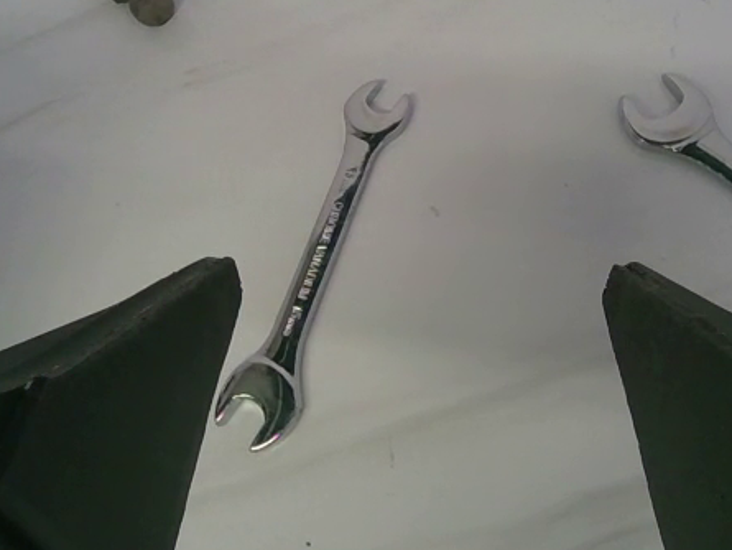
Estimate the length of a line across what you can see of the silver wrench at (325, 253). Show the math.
True size ≈ 13.0 cm
Edges: (259, 406), (387, 112)
Apparent size = √((387 - 259)² + (406 - 112)²) = 321 px
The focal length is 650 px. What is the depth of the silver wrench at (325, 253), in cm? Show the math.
Depth = focal length · true size / apparent size = 650 · 13.0 / 321 = 26.3 cm
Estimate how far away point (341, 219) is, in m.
0.267
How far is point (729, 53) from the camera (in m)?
0.275
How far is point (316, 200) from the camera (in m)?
0.275
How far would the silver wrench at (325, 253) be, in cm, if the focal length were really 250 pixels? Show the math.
Depth = focal length · true size / apparent size = 250 · 13.0 / 321 = 10.1 cm
